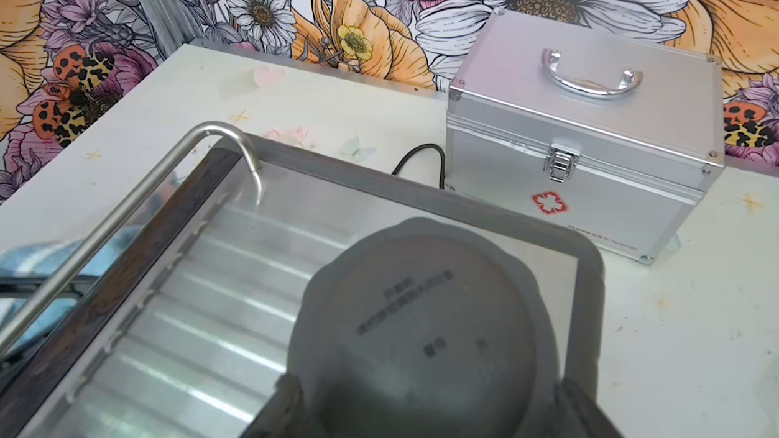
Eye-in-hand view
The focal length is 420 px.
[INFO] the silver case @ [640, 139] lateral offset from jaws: 19 centimetres to the right.
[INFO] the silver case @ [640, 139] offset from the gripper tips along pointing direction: 29 centimetres.
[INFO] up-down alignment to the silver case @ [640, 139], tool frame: 7 centimetres down.
